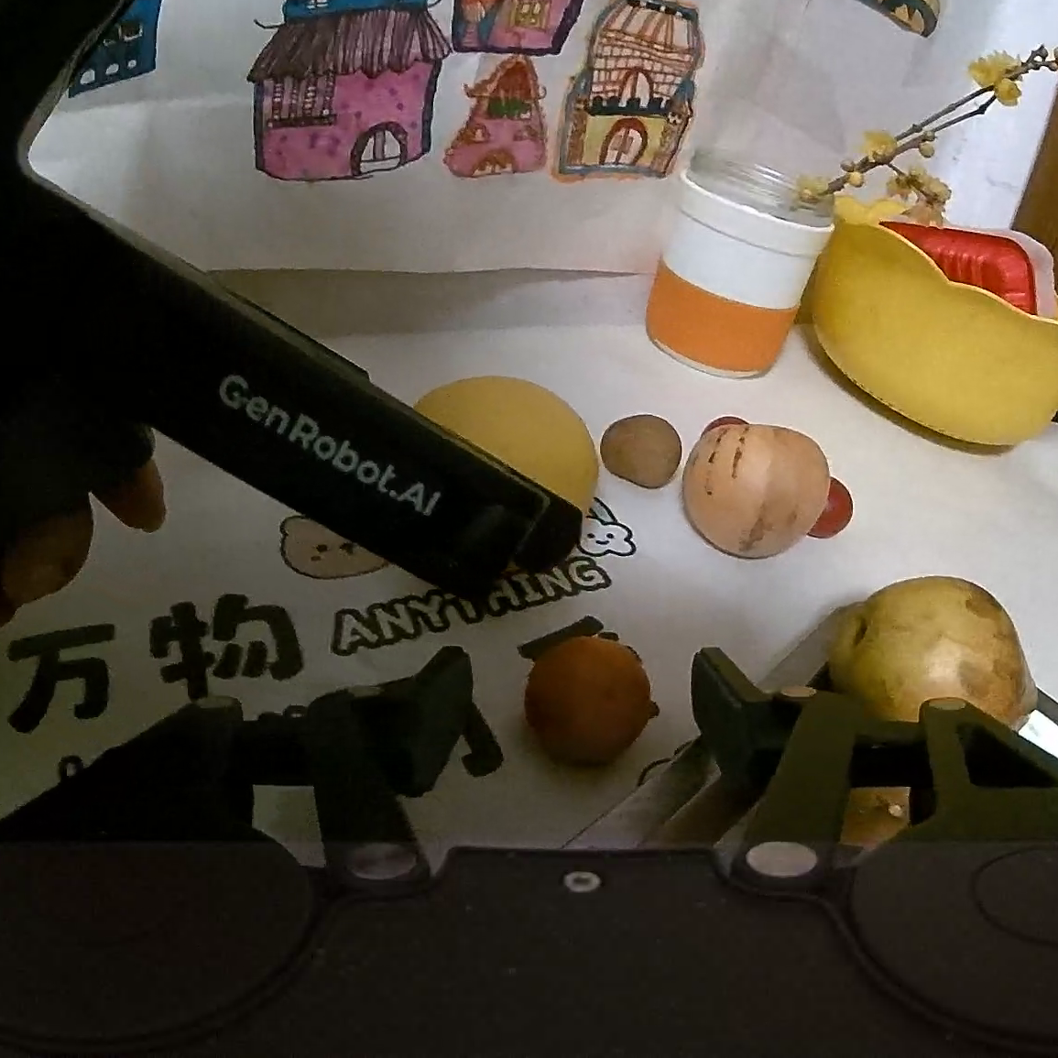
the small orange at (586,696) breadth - 2.9 cm
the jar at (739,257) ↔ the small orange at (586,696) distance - 23.9 cm
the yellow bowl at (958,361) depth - 30.7 cm
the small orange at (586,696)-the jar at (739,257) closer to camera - the small orange
